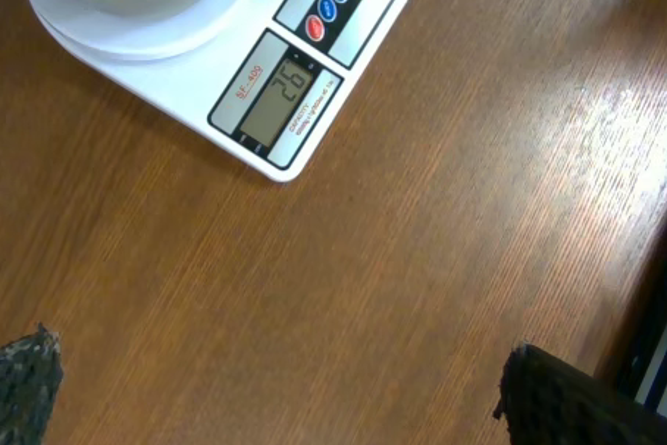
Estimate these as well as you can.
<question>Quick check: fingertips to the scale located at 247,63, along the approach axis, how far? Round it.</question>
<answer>roughly 21 centimetres</answer>
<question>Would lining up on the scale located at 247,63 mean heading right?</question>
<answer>no</answer>
